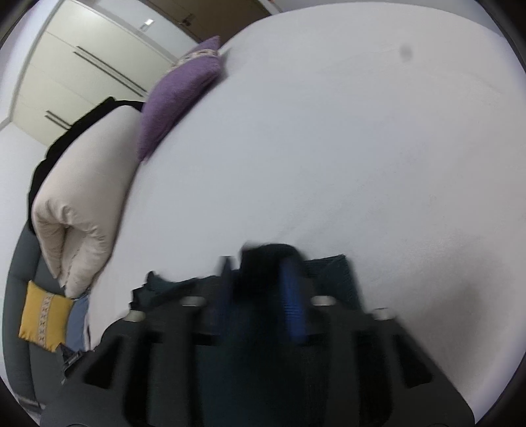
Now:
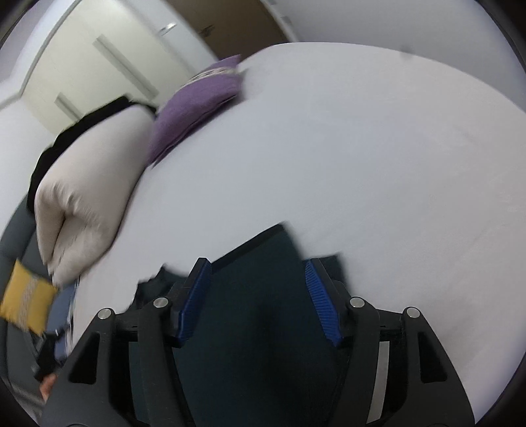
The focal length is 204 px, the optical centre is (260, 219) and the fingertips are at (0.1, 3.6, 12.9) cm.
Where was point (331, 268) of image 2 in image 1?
[335, 269]
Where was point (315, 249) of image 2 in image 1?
[315, 245]
